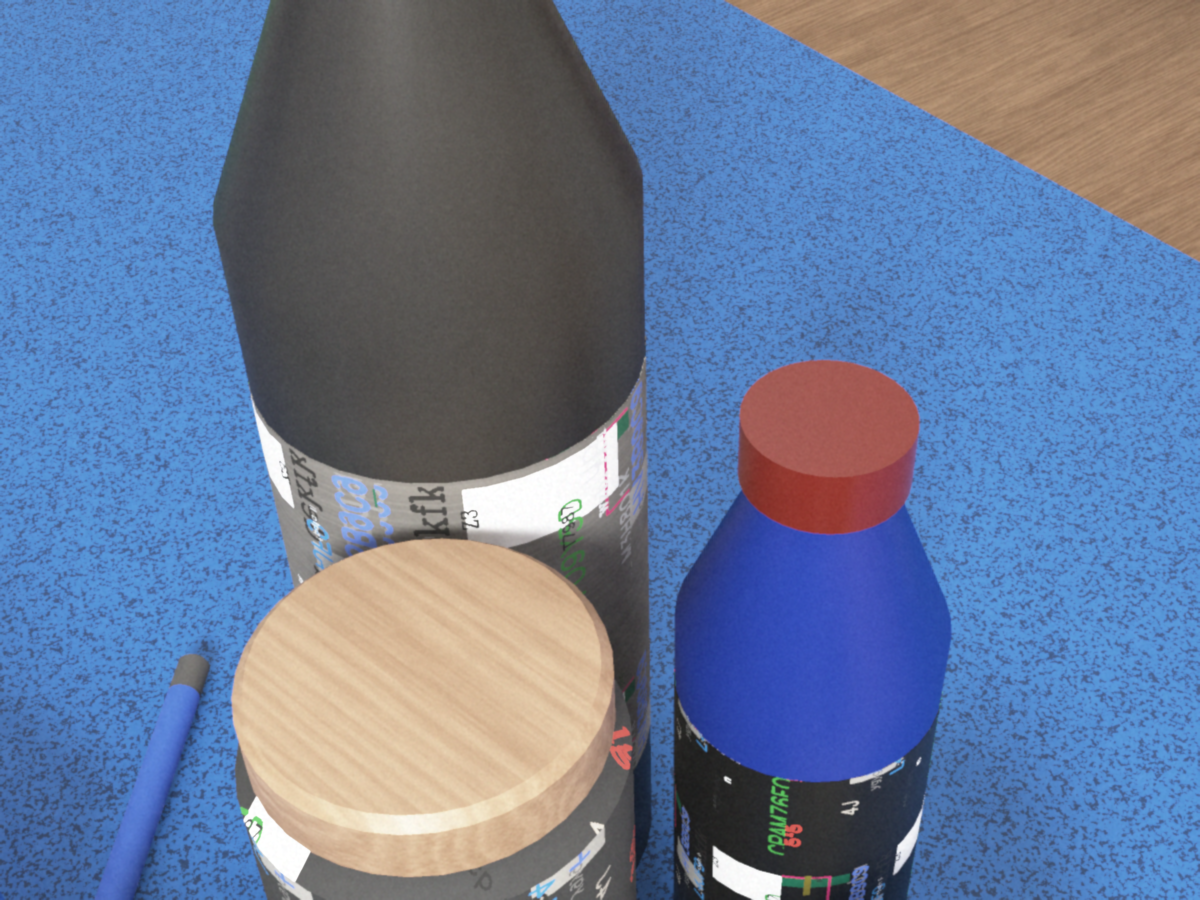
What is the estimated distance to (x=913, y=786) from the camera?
316 mm

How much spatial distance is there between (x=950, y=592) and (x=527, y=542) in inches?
7.95

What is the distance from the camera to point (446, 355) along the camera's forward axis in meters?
0.27

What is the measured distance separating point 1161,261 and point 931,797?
0.25m

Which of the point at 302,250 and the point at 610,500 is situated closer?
the point at 302,250

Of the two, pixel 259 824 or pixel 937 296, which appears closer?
pixel 259 824

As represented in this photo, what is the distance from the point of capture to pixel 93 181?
0.64 m

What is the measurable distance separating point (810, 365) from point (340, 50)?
96 mm

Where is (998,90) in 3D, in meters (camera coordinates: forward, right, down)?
(1.839, 0.447, -0.403)

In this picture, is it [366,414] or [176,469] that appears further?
[176,469]

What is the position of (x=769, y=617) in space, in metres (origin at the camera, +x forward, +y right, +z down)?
(0.285, 0.029, 0.029)

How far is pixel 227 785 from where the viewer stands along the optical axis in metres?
0.42

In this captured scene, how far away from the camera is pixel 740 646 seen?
0.29 meters

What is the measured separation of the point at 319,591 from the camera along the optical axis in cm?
27.7

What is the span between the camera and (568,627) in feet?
0.89

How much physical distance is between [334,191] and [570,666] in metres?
0.08

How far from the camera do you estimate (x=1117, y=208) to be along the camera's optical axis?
1661mm
